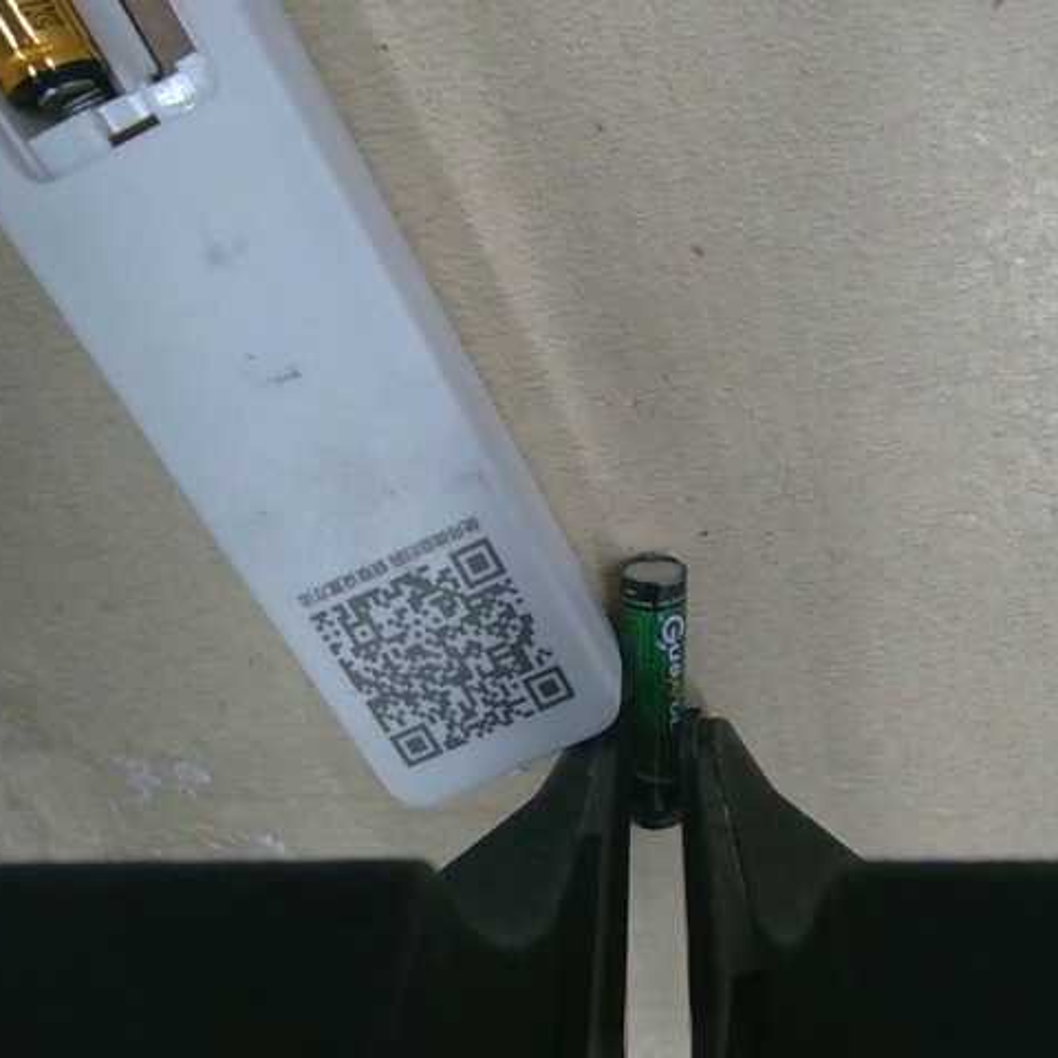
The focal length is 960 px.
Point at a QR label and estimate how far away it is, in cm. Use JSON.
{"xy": [430, 633], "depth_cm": 12.2}
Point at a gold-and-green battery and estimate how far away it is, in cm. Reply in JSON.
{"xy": [651, 616], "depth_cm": 13.4}
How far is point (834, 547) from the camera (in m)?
0.144
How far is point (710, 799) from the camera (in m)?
0.102
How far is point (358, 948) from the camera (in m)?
0.032
